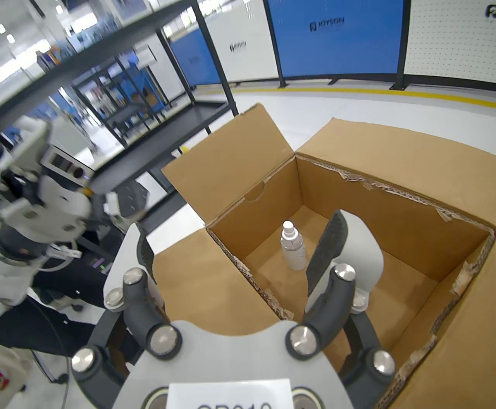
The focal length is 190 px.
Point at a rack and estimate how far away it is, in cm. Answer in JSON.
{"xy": [155, 147], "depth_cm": 72.5}
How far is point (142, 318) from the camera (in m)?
0.063
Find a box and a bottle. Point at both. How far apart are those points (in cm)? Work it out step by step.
Box: pixel (387, 216), depth: about 28.6 cm
Bottle: pixel (293, 246), depth: about 31.2 cm
Offset across the image: about 15.5 cm
Depth offset = 31.2 - 28.6 = 2.6 cm
Distance = sqrt(offset across the image^2 + depth offset^2) = sqrt(15.5^2 + 2.6^2) = 15.7 cm
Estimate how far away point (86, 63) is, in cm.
47.6
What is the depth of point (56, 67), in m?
0.411
